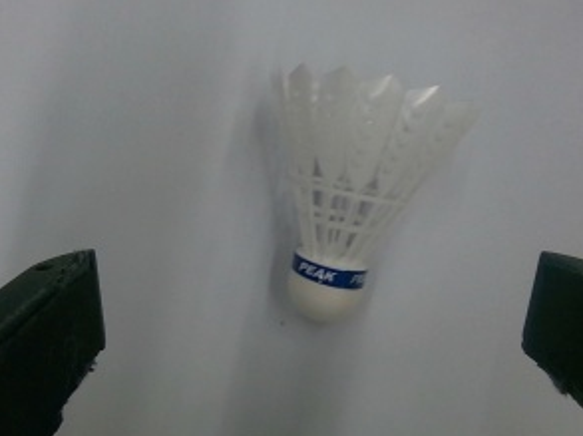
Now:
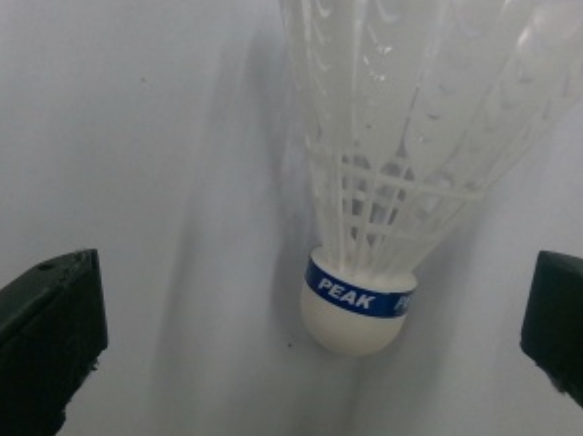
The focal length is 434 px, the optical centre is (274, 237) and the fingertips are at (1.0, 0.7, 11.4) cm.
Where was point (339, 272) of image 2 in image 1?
[312, 257]
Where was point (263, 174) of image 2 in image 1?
[264, 198]
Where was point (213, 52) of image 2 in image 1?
[229, 116]
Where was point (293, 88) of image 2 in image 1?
[282, 140]
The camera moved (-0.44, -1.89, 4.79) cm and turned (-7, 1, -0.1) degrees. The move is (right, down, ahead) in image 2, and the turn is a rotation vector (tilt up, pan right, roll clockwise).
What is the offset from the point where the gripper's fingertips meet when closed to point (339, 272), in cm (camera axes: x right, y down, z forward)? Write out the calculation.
In image 1: (312, 257)
Lens distortion: small
With the camera's turn undone = (312, 257) rotated by (7, -1, 0.1) degrees = (304, 204)
Disparity in y = 204 - 272 = -68 px
Pixels from centre = 204 - 237 = -33 px
Depth = (focal length * move down - pixels from centre * move ahead) / disparity = (434 * (-1.89) - (-33) * 4.79) / (-68) = (-820.26 - (-158.07)) / (-68) = -662.19 / (-68) = 9.7 cm
Right of the camera = (x - centre x) * depth / focal length = (339 - 274) * 9.7 / 434 = 1.5 cm
Down from the camera = (y - centre y) * depth / focal length = (272 - 237) * 9.7 / 434 = 0.8 cm
From the fingertips = (right, down, depth) - fingertips = (1.5, 0.8, 9.7) - (1.0, 0.7, 11.4) = (0.5, 0.1, -1.7) cm
Between the fingers? yes
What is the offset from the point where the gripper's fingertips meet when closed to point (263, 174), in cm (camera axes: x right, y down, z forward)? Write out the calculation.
In image 1: (264, 198)
Lens distortion: small
With the camera's turn undone = (264, 198) rotated by (7, -1, 0.1) degrees = (256, 144)
Disparity in y = 144 - 174 = -30 px
Pixels from centre = 144 - 237 = -93 px
Depth = (focal length * move down - pixels from centre * move ahead) / disparity = (434 * (-1.89) - (-93) * 4.79) / (-30) = (-820.26 - (-445.47)) / (-30) = -374.79 / (-30) = 12.5 cm
Right of the camera = (x - centre x) * depth / focal length = (263 - 274) * 12.5 / 434 = -0.3 cm
Down from the camera = (y - centre y) * depth / focal length = (174 - 237) * 12.5 / 434 = -1.8 cm
From the fingertips = (right, down, depth) - fingertips = (-0.3, -1.8, 12.5) - (1.0, 0.7, 11.4) = (-1.3, -2.5, 1.1) cm
Between the fingers? no
